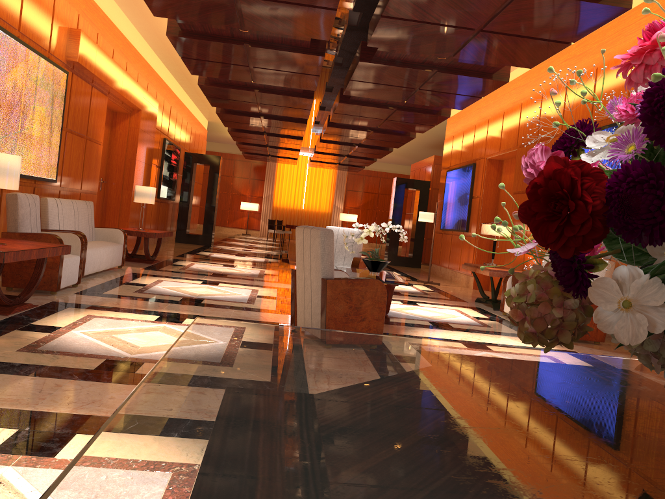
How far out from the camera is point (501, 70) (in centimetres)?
818

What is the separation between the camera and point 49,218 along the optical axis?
6765 mm

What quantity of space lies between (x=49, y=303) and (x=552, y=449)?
5.34 metres

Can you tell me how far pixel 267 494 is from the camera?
0.55 meters

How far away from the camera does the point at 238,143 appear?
63.3ft

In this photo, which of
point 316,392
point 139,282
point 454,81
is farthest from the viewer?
point 454,81

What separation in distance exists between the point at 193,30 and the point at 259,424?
7768 mm

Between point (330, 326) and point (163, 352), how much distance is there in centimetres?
127

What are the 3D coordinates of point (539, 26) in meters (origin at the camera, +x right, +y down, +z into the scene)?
(2.15, -2.08, 5.98)

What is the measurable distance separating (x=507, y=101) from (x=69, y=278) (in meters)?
8.17

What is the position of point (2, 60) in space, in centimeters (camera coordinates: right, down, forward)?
(-333, -168, 581)

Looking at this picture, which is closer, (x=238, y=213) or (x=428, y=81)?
(x=428, y=81)

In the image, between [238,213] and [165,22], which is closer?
[165,22]

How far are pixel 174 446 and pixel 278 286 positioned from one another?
7.79 m

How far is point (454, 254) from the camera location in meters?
12.8

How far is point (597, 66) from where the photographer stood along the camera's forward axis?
25.0 feet

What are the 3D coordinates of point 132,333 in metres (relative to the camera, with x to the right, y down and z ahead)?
(-1.53, 0.82, 4.41)

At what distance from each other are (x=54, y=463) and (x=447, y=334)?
4.36 meters

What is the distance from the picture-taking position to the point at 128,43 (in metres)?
10.2

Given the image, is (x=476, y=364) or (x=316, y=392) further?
(x=476, y=364)

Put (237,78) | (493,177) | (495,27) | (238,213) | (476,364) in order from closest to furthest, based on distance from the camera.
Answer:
(476,364) → (495,27) → (237,78) → (493,177) → (238,213)

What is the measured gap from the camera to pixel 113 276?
752cm

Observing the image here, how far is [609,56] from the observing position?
7353 millimetres
